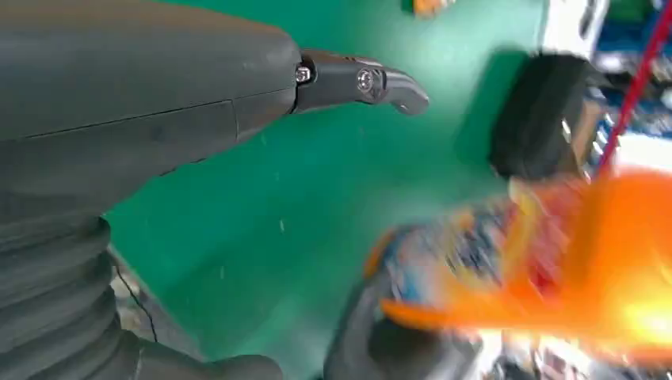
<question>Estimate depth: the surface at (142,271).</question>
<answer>8.8 inches</answer>
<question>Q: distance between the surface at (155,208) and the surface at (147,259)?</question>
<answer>1.4 inches</answer>
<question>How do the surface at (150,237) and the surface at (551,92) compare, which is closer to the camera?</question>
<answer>The surface at (150,237)</answer>
